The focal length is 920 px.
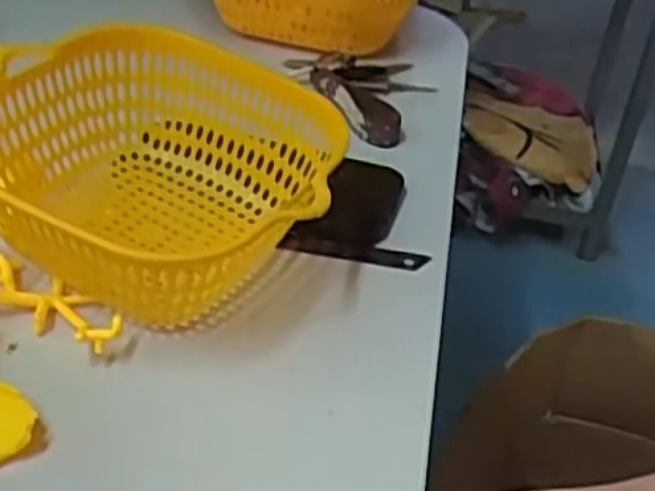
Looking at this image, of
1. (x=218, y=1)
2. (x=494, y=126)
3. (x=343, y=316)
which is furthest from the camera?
(x=494, y=126)

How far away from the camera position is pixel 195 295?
40.0 centimetres

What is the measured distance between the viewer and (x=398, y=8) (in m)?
0.685

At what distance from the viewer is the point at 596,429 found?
3.470ft

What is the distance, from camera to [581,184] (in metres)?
1.773

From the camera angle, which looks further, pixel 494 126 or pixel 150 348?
pixel 494 126

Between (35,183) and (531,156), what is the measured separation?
4.468 ft

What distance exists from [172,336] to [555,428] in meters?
0.737

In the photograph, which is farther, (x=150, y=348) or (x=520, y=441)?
(x=520, y=441)

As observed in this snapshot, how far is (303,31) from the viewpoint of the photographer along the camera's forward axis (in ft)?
2.269

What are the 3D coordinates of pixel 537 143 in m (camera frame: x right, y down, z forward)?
(0.397, -0.192, 1.727)

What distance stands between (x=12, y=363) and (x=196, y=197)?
14.4 centimetres

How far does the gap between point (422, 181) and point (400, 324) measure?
124 millimetres

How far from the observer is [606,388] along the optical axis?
1024mm

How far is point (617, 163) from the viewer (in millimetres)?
1998

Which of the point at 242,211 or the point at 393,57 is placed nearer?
the point at 242,211

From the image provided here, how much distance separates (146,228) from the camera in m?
0.480

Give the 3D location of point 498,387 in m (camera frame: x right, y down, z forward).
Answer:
(0.197, 0.163, 1.054)

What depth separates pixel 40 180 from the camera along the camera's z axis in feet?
1.533

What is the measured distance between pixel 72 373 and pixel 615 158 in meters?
1.765

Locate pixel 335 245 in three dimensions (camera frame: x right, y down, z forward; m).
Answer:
(0.004, 0.000, 0.494)

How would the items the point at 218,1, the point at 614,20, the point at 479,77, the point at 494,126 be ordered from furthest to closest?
the point at 614,20, the point at 479,77, the point at 494,126, the point at 218,1

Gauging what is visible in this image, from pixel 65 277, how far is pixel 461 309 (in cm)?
146.2
